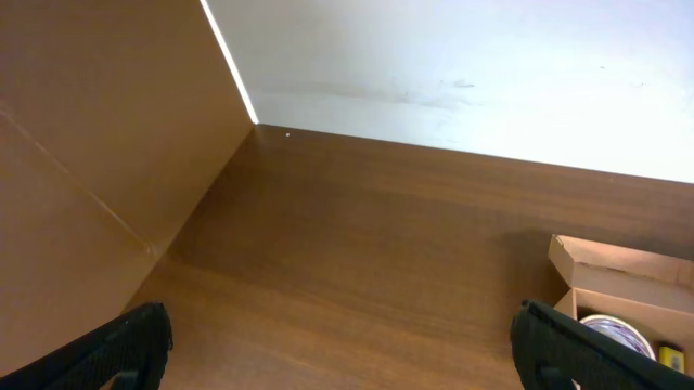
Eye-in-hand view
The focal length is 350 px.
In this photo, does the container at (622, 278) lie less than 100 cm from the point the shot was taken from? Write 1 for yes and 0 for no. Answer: 1
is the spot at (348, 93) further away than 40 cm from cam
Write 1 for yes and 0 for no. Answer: 1
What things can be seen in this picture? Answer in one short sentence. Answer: There is an open cardboard box holding a round item and a small yellow item, along with two black gripper fingers, a brown panel and a pale wall.
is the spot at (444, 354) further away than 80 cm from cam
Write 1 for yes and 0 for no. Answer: 0
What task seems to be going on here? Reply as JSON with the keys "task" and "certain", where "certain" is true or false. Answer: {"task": "possibly putting things into or taking them out of an open cardboard box", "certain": false}
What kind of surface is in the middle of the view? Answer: A flat, brown wood-look surface
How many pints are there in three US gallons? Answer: There are 24 pints in three US gallons.
